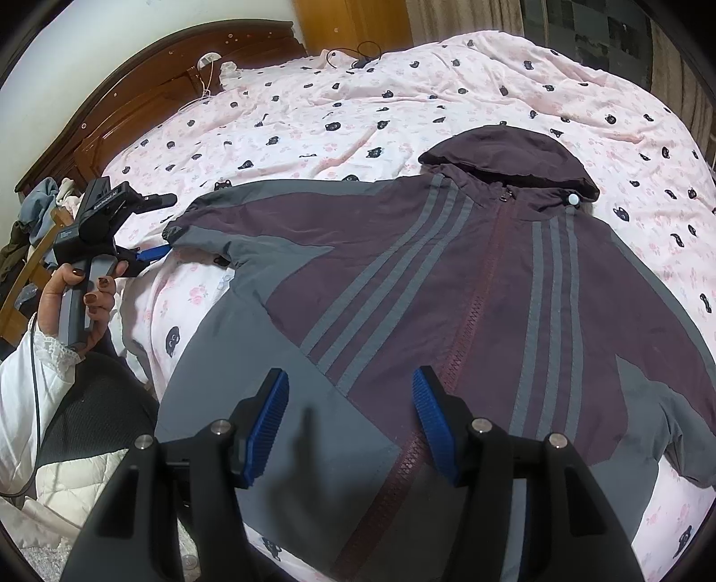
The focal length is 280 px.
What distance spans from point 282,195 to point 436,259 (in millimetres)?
213

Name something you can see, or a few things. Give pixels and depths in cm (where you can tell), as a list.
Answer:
- cable (362, 50)
- dark wooden headboard (148, 103)
- pink cat-print bed (358, 103): 62.4 cm
- chair (39, 256)

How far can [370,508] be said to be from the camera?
11.5 centimetres

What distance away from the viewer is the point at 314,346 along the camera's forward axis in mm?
182

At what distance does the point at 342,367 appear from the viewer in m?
0.170

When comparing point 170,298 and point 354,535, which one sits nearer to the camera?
point 354,535

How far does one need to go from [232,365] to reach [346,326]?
88 mm

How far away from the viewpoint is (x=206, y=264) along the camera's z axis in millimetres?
287

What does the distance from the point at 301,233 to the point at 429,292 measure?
0.462 ft

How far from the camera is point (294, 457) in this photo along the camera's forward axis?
13.9cm

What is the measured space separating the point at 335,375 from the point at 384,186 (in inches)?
8.76

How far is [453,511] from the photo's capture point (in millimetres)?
109

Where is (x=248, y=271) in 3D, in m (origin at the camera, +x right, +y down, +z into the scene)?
(-0.089, -0.026, 0.229)

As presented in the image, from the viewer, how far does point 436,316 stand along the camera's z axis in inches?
7.22

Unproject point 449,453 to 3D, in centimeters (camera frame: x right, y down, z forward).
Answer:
(3.1, 4.7, 7.2)

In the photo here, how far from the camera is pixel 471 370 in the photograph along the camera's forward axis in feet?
0.524

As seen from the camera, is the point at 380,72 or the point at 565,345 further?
the point at 380,72

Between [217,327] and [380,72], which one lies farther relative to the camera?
[380,72]
